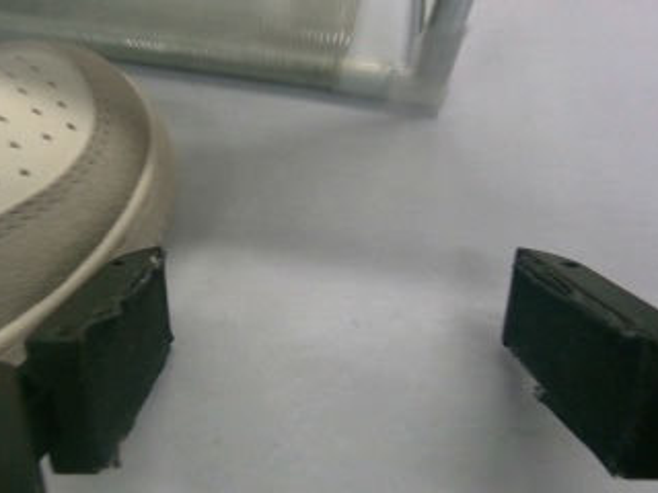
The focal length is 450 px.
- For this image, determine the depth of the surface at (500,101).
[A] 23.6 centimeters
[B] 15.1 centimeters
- [B]
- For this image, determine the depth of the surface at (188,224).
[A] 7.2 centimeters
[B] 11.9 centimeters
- [B]
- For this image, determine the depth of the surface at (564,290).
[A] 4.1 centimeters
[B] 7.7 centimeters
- [B]
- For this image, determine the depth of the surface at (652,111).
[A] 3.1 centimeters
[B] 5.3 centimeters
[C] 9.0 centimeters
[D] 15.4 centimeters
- [D]
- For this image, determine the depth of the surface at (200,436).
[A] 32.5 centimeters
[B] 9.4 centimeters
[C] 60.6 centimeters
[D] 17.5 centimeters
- [B]
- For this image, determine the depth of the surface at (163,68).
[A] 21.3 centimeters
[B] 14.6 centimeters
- [B]
